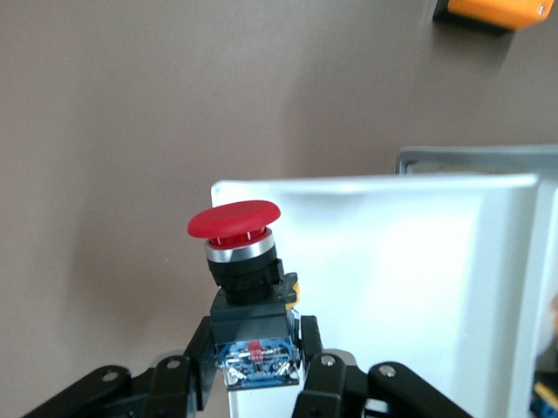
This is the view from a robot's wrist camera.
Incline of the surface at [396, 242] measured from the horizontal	3 deg
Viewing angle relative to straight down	13 deg
